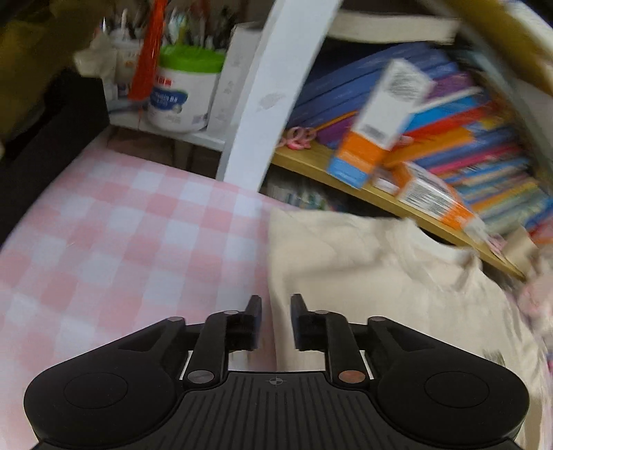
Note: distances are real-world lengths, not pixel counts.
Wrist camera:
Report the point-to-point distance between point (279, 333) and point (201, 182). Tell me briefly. Somewhere around 0.164 meters.
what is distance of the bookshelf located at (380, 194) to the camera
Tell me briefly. The bookshelf located at (380, 194) sits about 0.287 meters away.
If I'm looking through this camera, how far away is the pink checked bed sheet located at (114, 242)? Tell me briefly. 0.171 meters.
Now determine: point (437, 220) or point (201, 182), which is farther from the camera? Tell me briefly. It would be point (437, 220).
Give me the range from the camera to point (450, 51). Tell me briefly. I'd estimate 0.199 meters.
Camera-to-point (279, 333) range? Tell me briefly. 0.170 meters.
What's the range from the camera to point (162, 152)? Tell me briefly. Its depth is about 0.270 meters.
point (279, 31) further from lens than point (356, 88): No.
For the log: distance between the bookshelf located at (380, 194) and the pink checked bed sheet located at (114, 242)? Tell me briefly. Straight line: 0.280 meters.
